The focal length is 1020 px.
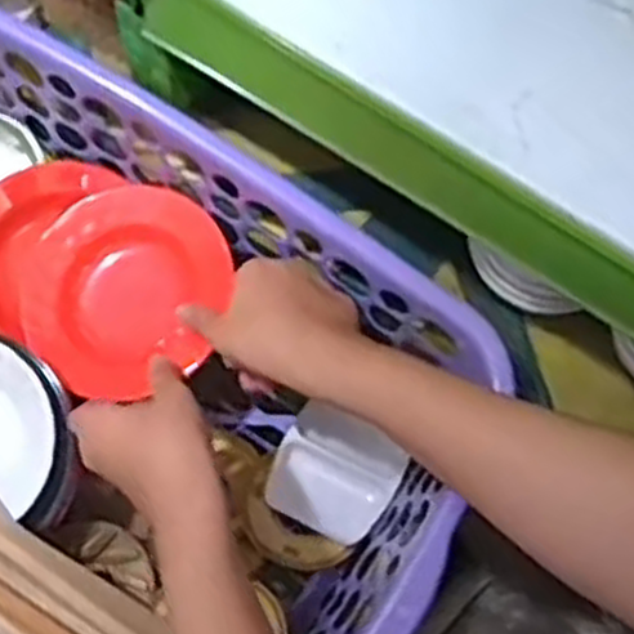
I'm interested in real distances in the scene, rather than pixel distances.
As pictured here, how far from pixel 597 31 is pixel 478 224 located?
113 millimetres

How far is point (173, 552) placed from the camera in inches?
19.20

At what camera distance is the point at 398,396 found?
0.503 metres

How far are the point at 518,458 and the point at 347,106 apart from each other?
192mm

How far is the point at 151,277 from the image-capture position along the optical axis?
0.652m

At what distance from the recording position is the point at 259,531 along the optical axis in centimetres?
64.0

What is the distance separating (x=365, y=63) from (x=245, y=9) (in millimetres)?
69

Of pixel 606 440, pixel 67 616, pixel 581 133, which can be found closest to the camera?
pixel 606 440

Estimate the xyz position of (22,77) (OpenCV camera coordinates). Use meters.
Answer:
(-0.189, -0.153, 0.649)

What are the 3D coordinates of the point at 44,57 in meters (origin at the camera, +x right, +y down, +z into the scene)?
(-0.161, -0.153, 0.601)

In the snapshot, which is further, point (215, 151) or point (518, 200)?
point (215, 151)

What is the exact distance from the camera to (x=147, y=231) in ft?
2.138

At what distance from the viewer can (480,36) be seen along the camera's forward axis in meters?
0.518

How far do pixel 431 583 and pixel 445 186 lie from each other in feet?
0.654

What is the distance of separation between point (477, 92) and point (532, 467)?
181 millimetres

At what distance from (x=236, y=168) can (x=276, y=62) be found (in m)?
0.076

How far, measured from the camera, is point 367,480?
0.647 meters

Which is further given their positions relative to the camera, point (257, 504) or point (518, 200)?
point (257, 504)

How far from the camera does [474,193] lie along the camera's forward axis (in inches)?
19.99

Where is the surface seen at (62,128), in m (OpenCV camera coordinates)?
(-0.167, -0.123, 0.664)

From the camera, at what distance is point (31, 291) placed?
0.642 m

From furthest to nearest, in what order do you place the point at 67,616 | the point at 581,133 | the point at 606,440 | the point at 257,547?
1. the point at 257,547
2. the point at 67,616
3. the point at 581,133
4. the point at 606,440

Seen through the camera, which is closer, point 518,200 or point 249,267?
point 518,200
